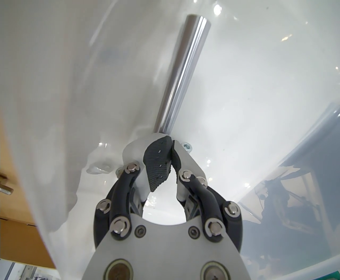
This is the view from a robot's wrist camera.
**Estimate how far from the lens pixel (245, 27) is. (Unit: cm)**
Around 8.2 centimetres.

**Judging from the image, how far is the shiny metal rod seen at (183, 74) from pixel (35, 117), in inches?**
Around 5.6 inches.

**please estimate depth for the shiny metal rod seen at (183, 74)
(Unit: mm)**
Around 96 millimetres.

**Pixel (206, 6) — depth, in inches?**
Around 3.0 inches.

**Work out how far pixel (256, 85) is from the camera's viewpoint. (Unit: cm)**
Around 10.6 centimetres.

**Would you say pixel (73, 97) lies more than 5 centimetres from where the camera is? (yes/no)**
Yes.

